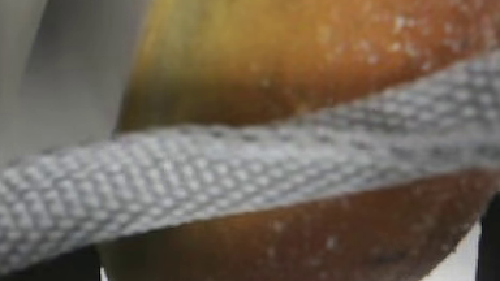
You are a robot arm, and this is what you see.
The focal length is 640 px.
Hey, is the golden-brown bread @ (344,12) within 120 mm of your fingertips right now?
Yes
